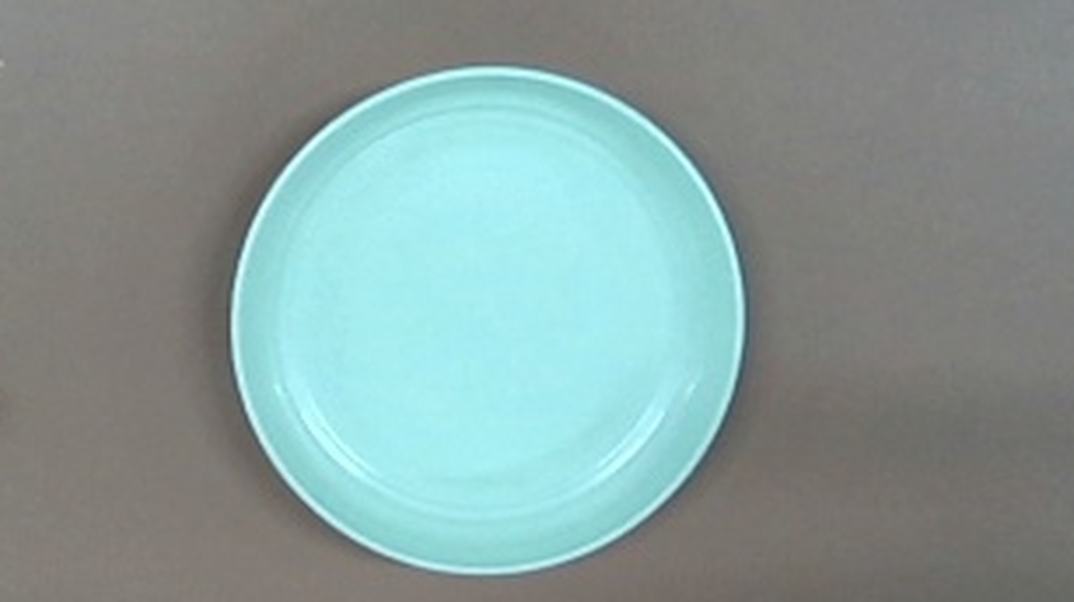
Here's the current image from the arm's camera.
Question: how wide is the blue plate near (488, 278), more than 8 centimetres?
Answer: Yes

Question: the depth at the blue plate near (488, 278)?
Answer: 54.0 centimetres

